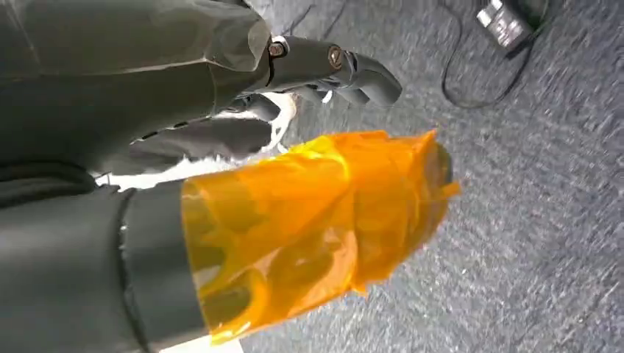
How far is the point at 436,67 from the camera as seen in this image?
60.5 cm

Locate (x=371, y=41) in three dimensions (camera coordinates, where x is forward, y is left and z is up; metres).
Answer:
(0.738, -0.141, 0.318)

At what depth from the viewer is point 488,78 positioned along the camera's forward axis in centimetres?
53.0

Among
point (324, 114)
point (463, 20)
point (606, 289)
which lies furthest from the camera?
point (324, 114)

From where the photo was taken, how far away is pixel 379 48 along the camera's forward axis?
0.721 m

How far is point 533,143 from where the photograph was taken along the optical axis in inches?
18.64

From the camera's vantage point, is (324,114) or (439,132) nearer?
(439,132)

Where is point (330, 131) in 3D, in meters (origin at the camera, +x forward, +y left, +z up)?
(0.813, -0.050, 0.121)

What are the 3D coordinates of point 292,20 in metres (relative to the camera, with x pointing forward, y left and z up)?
(1.004, 0.058, 0.498)

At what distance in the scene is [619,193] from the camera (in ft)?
1.308

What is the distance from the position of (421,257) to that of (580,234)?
249mm

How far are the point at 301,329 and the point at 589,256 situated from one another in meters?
0.679

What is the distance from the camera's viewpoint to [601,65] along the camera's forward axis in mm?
420

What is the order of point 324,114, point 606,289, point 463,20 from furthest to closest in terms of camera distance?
point 324,114
point 463,20
point 606,289

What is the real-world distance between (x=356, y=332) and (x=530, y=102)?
1.879 ft

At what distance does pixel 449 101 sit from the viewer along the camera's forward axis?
22.87 inches

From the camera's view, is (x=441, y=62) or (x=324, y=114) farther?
(x=324, y=114)

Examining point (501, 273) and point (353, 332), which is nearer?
point (501, 273)

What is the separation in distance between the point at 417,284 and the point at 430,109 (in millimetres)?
336

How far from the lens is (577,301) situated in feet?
1.385

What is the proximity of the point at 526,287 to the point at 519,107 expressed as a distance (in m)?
0.271

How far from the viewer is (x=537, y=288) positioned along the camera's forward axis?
1.500 feet

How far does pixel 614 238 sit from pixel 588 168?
9.4 cm
